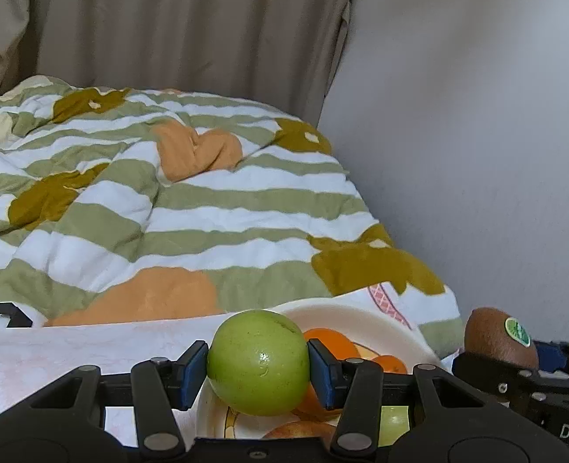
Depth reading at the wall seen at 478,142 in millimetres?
639

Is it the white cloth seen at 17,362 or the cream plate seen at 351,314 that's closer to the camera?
white cloth

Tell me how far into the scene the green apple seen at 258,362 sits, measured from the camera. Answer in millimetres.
123

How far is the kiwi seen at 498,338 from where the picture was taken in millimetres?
148

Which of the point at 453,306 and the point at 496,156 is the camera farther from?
point at 496,156

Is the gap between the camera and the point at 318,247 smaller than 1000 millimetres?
yes

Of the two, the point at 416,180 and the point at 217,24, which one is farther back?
point at 217,24

